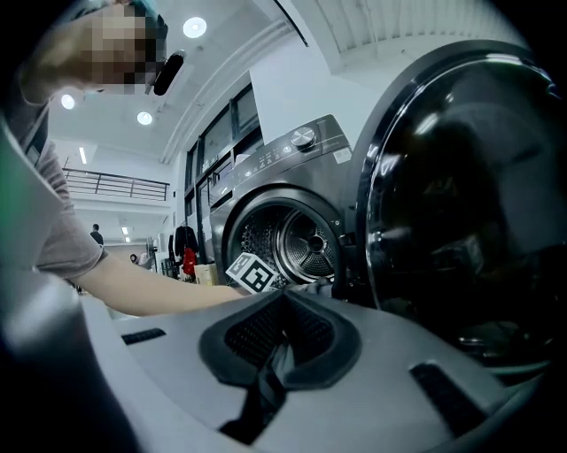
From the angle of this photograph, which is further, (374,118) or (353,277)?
(353,277)

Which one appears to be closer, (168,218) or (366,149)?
(366,149)

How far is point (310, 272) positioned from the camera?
783 millimetres

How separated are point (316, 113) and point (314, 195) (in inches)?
55.26

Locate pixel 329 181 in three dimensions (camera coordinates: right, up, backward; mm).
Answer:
(105, 97, -285)

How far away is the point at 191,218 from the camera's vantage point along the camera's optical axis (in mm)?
3281

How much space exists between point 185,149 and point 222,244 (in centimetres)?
538.3

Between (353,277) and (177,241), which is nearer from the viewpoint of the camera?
(353,277)

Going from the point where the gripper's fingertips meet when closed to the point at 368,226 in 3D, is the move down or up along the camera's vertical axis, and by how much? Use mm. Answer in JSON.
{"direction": "up", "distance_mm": 51}

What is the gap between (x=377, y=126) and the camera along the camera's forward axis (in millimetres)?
132

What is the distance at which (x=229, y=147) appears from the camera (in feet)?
7.616

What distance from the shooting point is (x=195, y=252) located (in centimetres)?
274.4

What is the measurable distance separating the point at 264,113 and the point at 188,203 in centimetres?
356.3

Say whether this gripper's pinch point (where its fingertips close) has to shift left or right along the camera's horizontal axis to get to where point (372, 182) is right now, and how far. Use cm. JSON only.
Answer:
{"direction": "right", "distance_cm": 12.1}

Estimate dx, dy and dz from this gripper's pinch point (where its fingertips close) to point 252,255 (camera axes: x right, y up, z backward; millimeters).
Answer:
(-57, -12, -163)

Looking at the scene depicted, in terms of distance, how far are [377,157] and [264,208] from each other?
31.9 cm

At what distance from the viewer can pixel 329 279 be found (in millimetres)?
715

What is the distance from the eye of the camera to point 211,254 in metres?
2.672

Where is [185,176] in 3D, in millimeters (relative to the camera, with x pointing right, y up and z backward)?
(-3252, 1605, -3740)

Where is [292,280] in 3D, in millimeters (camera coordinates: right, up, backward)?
(63, -347, -787)

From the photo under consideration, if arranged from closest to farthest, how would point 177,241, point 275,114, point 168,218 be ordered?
point 275,114 < point 177,241 < point 168,218

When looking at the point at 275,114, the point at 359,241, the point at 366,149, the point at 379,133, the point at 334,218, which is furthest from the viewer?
the point at 275,114

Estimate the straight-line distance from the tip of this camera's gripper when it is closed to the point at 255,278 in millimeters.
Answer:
157

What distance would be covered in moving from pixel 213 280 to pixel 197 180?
3091 millimetres

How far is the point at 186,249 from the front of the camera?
2.525m

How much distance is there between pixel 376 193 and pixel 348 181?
69 millimetres

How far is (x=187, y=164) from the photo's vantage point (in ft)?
12.559
